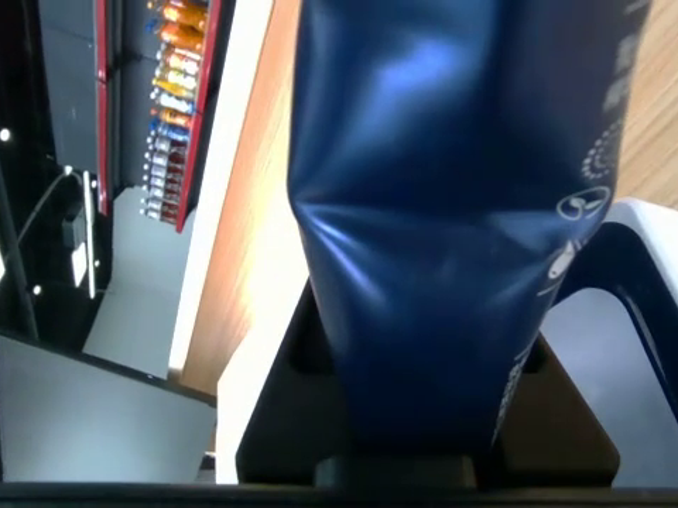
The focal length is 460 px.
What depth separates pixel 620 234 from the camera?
106mm

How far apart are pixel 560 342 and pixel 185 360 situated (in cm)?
57.7

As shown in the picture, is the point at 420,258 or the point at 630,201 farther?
the point at 630,201

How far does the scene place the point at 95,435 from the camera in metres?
0.65

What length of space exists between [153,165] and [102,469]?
184.2cm

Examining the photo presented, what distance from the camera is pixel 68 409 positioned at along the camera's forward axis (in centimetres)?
62.5

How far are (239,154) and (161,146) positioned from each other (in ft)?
6.72

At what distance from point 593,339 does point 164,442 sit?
2.197 ft

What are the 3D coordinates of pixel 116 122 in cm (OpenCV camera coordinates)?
(-99.9, -59.6, 215.6)

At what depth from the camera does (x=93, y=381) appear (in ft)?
1.94

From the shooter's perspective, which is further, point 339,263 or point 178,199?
point 178,199

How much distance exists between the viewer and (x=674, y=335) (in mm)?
90

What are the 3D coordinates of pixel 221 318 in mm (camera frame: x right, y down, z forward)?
(-134, 74, 542)

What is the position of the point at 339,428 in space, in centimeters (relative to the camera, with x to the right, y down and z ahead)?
(0.0, 2.7, 7.1)

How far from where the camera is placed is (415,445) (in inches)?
2.64

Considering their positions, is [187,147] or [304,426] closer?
[304,426]

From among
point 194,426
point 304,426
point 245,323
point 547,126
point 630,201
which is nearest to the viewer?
point 547,126

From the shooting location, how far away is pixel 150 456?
2.220ft

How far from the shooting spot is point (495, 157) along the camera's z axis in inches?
1.82

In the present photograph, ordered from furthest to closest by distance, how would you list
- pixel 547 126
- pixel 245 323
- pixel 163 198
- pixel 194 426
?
pixel 163 198 → pixel 194 426 → pixel 245 323 → pixel 547 126

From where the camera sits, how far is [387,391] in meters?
0.06

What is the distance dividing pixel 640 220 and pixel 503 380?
0.07 meters

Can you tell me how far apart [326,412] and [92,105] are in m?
2.46
